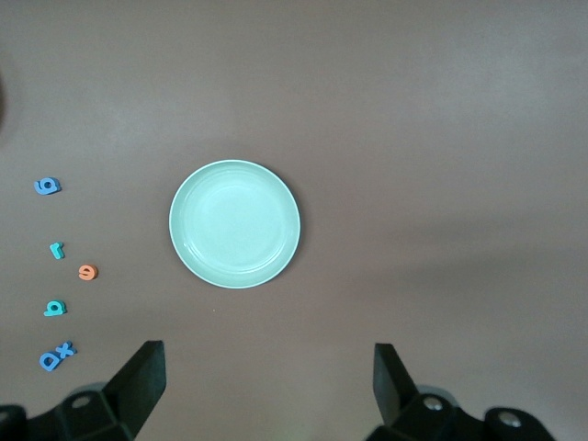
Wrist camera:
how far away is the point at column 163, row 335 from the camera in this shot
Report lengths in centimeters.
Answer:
60 cm
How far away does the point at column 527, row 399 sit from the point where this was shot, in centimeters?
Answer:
61 cm
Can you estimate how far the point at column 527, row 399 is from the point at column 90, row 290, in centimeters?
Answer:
77 cm
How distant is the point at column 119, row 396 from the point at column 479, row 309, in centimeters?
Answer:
60 cm
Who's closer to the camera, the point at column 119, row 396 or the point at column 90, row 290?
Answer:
The point at column 119, row 396
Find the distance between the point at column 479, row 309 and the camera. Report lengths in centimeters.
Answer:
59 cm
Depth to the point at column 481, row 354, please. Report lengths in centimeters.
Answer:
60 cm
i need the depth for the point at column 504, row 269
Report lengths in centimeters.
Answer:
57 cm
